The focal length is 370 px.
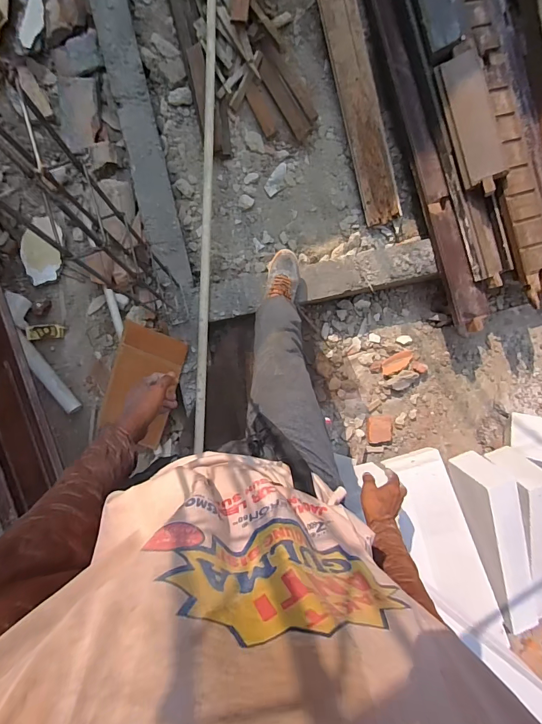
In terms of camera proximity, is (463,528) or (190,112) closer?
(463,528)

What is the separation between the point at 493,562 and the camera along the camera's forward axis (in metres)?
1.322

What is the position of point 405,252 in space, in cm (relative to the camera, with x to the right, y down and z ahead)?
(51.1, -41.7, 142.3)

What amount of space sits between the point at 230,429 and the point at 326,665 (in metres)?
1.221

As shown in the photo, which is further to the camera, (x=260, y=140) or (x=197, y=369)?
(x=260, y=140)

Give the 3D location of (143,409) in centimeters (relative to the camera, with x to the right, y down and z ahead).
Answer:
(-19.9, 7.4, 58.8)

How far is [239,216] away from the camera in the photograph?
1544mm

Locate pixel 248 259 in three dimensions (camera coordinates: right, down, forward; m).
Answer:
(-0.094, -0.420, 1.527)

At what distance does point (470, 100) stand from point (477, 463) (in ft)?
4.055

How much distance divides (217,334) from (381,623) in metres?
1.376

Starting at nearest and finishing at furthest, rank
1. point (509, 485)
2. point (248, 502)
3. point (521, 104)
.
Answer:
point (248, 502) → point (509, 485) → point (521, 104)

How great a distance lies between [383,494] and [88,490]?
51.0 centimetres

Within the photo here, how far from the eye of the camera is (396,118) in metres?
1.466

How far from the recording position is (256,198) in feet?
5.105

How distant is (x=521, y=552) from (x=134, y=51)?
2.242 meters

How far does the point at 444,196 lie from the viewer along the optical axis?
4.452 feet

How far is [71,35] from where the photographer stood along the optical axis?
143.8cm

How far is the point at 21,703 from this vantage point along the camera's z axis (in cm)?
18.0

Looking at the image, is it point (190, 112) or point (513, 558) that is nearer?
point (513, 558)

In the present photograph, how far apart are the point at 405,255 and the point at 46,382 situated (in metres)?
1.456

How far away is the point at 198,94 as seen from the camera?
1.420 meters

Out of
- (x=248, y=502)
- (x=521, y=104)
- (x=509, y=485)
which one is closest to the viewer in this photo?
(x=248, y=502)

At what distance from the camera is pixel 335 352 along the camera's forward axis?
157.9cm
